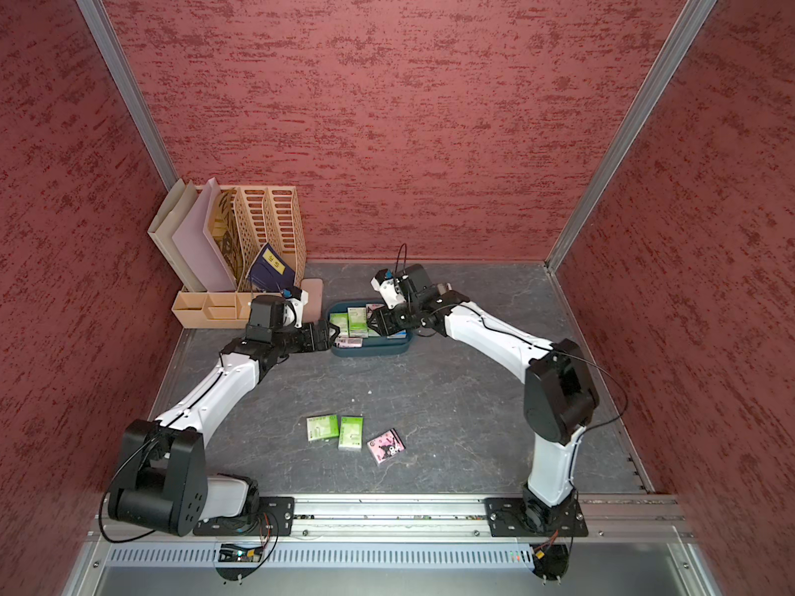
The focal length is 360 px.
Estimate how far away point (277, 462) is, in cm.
82.6
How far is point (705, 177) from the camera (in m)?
0.716
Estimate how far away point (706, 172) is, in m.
0.715
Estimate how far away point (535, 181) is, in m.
1.032
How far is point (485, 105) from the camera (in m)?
0.866
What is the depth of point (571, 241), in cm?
117.1
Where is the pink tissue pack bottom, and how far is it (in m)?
(390, 443), 0.828 m
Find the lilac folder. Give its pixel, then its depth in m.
(191, 237), 0.920 m
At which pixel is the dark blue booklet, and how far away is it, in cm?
(269, 270), 106.8 cm
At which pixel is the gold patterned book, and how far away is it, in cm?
(222, 230), 101.8 cm
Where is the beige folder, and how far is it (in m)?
(168, 220), 0.906 m
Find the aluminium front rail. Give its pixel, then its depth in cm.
(635, 515), 77.5 cm
